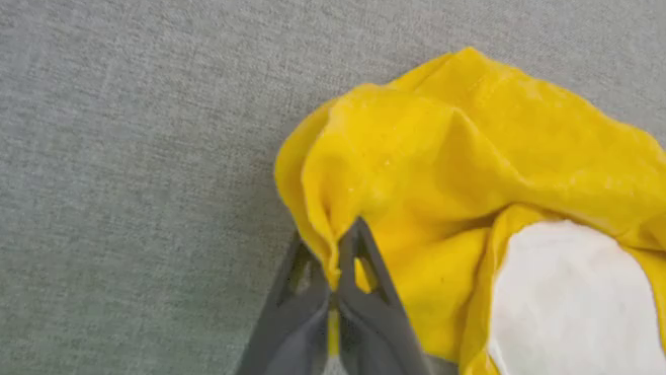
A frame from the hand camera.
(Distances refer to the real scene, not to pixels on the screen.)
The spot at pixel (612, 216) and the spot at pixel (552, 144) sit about 3.8 cm from each other.
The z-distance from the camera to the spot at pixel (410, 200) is 15.4 cm.
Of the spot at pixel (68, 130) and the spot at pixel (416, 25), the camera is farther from the spot at pixel (416, 25).
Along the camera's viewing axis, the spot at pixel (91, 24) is 13.0 cm out.
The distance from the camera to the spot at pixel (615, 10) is 23.8 cm.
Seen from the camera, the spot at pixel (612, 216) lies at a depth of 18.2 cm.
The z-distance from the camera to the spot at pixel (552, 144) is 17.2 cm.
